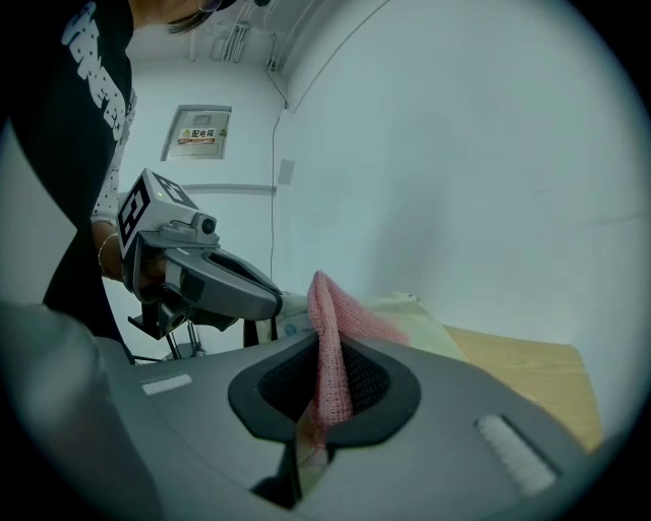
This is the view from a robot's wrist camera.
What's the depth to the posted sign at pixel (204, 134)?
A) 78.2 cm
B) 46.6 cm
A) 78.2 cm
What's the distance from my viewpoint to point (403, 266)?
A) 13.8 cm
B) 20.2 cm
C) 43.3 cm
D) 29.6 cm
C) 43.3 cm
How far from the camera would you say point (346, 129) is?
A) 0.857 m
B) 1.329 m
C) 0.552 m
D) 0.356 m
C) 0.552 m
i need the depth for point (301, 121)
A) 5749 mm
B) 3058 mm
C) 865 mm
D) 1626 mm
C) 865 mm
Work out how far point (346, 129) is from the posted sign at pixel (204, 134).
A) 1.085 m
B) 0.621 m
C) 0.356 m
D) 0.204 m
A) 1.085 m
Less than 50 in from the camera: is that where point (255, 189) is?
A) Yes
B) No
A) Yes
